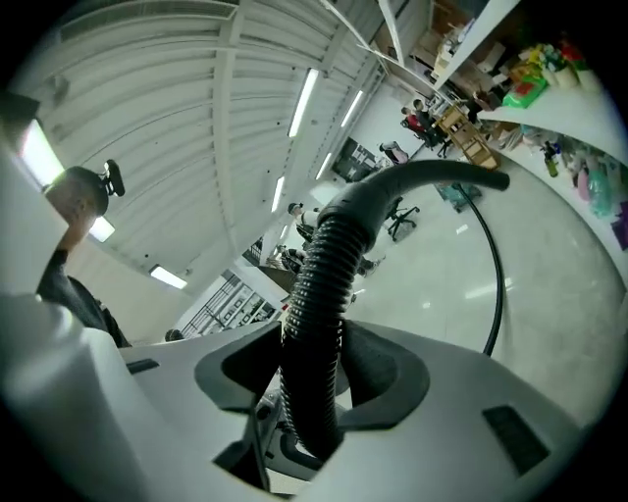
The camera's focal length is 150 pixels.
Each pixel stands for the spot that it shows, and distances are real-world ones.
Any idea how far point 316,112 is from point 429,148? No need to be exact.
3.6m.
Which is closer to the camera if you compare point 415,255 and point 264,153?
Point 415,255.
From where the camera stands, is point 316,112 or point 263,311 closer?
Point 316,112.
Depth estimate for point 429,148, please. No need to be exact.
3.3m.
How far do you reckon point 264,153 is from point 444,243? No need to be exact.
3.4m.
